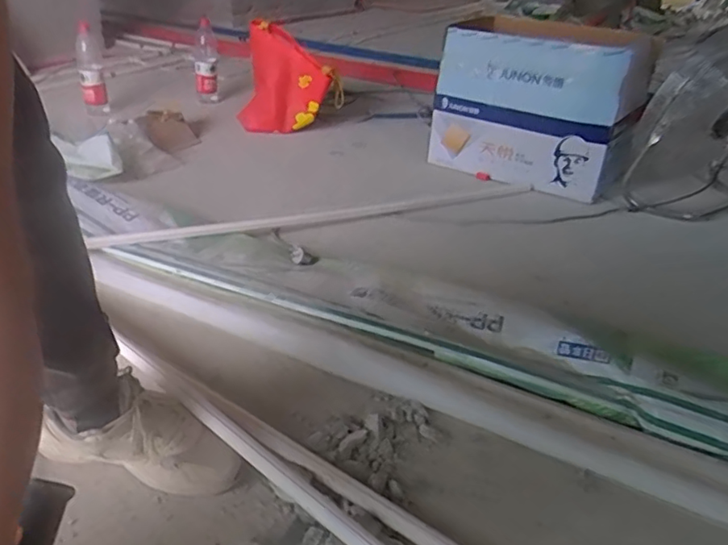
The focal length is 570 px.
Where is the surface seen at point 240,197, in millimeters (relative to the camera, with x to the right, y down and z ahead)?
(-427, -260, 1942)

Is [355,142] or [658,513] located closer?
[658,513]

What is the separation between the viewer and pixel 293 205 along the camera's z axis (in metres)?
1.89

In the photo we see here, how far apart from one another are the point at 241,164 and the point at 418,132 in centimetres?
66.1

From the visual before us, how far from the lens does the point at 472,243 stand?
1.54m

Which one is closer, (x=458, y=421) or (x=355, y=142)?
(x=458, y=421)

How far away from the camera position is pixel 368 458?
0.81 meters

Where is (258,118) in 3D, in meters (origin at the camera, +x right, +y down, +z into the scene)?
(-0.388, -0.563, 2.069)

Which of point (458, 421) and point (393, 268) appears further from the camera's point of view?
point (393, 268)

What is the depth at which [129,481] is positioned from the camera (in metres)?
0.74

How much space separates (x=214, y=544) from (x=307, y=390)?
0.981 ft

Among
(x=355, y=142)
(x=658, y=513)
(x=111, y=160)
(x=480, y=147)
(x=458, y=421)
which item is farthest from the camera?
(x=355, y=142)

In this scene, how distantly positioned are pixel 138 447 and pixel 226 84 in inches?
89.92

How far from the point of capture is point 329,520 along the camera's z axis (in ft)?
2.10

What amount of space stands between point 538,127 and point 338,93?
0.84 metres

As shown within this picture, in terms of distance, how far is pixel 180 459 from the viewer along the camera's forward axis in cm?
71.1

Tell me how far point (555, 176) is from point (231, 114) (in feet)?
3.98

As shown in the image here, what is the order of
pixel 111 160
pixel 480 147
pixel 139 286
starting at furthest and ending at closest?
pixel 480 147
pixel 111 160
pixel 139 286

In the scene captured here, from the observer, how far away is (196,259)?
1.15 metres

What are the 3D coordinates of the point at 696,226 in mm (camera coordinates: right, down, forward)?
(902, -125, 1623)

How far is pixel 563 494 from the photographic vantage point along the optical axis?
2.570 feet

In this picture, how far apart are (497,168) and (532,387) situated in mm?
998

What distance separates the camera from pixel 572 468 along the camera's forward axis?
81.3cm
